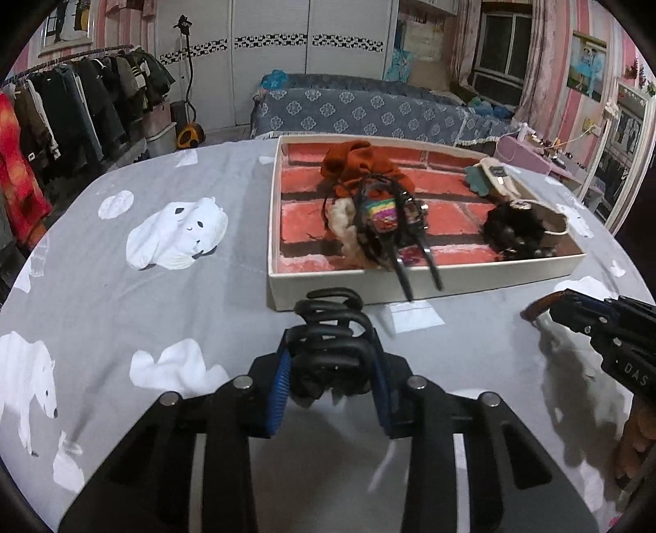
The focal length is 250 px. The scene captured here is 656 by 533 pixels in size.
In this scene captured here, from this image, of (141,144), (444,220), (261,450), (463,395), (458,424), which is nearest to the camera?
(458,424)

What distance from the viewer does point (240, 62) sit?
7.002 feet

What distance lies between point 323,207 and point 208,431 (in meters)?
0.20

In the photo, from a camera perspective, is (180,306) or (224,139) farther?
(224,139)

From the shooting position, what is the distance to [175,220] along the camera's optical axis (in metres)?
0.21

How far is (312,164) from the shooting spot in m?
0.30

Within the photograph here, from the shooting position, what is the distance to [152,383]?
0.11m

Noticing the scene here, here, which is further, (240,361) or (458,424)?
(240,361)

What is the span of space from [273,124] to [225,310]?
1.29m

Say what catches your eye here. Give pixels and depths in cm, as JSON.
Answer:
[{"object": "tray", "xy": [472, 283], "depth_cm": 16.3}]

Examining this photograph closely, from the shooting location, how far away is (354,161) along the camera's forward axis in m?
0.21

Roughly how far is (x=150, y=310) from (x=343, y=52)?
346.3cm

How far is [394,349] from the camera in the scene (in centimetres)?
14.0

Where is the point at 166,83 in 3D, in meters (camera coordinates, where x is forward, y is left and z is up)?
(1.382, 1.402, 1.609)

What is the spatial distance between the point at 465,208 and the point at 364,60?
335.9 cm

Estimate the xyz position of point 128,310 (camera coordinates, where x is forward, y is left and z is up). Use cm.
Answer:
(13.8, 14.4, -3.0)

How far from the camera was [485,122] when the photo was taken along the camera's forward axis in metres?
1.28

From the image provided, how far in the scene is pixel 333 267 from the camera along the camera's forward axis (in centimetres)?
18.2
